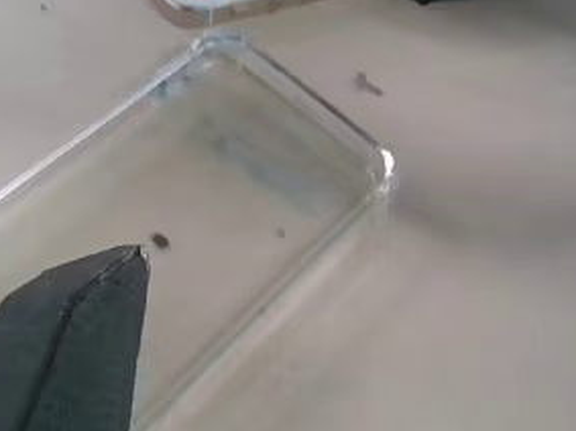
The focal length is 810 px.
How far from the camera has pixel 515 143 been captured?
0.201m

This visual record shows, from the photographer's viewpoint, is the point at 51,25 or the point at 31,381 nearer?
the point at 31,381

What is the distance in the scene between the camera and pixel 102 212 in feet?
0.552

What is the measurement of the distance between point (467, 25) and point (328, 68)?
46mm

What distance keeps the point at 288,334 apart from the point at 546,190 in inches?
3.02

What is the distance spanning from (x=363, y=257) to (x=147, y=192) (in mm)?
49

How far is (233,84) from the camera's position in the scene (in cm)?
19.4

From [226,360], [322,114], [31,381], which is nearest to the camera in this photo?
[31,381]

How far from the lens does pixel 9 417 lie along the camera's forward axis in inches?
2.49

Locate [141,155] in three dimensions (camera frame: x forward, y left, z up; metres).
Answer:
(0.178, 0.032, 0.013)

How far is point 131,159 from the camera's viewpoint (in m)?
0.177

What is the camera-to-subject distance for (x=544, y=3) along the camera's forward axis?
0.232 metres

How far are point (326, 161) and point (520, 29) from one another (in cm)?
7.8

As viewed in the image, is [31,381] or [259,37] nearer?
[31,381]

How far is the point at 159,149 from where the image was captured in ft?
0.590

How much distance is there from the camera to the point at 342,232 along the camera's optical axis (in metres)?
0.177

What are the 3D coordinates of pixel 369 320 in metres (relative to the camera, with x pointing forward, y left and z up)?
(0.167, -0.017, -0.022)
